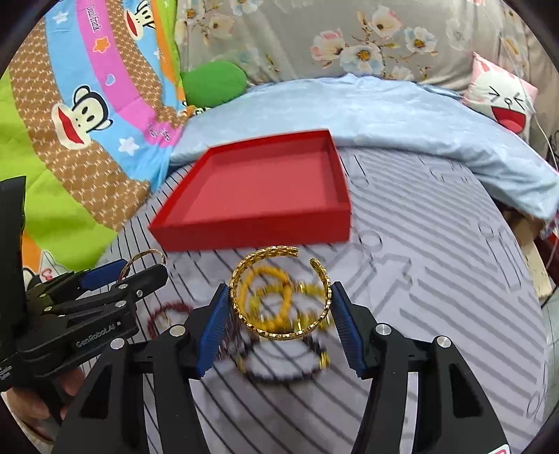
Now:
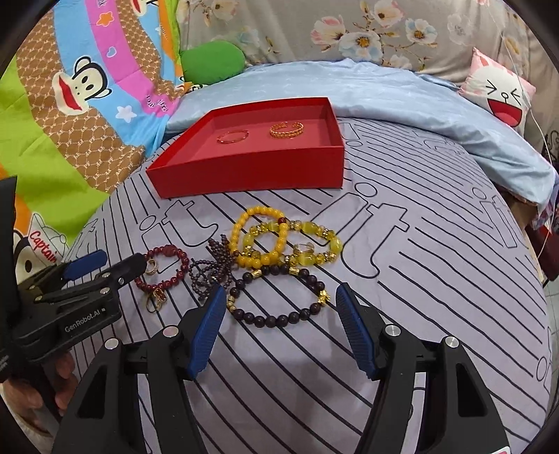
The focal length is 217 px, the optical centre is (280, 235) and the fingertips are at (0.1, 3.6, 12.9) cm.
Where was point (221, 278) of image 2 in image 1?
[230, 339]
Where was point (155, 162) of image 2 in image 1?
[158, 212]
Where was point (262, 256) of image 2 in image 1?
[269, 321]
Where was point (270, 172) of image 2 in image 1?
[277, 232]
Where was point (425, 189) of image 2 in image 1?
[430, 232]
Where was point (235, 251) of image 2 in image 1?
[242, 312]
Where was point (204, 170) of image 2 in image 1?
[206, 229]
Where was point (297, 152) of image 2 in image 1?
[304, 216]
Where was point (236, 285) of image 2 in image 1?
[244, 346]
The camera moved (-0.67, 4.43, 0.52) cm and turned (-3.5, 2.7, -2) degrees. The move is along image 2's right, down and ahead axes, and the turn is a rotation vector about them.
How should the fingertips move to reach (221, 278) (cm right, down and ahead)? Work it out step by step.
In image 1: (230, 339)
Lens distortion: too large to triangulate
Depth: about 16.4 cm
Right of the camera: about -4.7 cm
Down from the camera: about 3.4 cm
From the fingertips = (right, down, depth) - fingertips = (-4.7, 3.4, 16.4) - (0.1, 3.6, 12.9) = (-4.8, -0.2, 3.5) cm
Would the fingertips close on that exact spot? no
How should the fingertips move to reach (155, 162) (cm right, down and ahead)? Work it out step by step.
In image 1: (158, 212)
Lens distortion: too large to triangulate
Depth: about 24.6 cm
Right of the camera: about -16.9 cm
Down from the camera: about -9.9 cm
From the fingertips = (right, down, depth) - fingertips = (-16.9, -9.9, 24.6) - (0.1, 3.6, 12.9) = (-17.0, -13.5, 11.7) cm
Would the fingertips close on that exact spot? no
